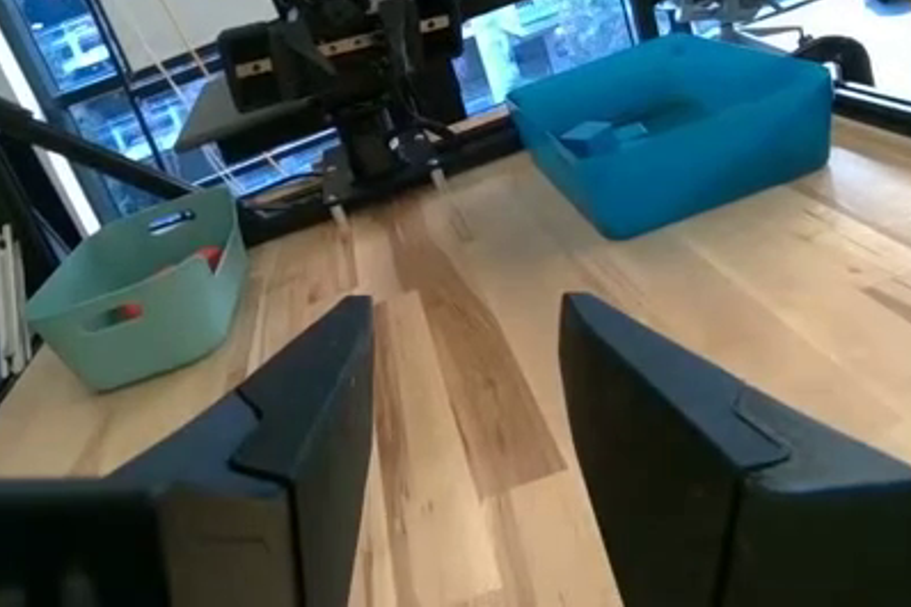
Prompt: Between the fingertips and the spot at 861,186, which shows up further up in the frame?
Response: In the frame, the spot at 861,186 appears further up.

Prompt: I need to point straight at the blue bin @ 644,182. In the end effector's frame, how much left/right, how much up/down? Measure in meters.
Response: Move the gripper 0.150 m right and 0.112 m down.

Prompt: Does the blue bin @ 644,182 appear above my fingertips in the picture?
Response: Yes.

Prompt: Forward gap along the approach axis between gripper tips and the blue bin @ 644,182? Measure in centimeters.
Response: 37.9 cm from the fingertips.

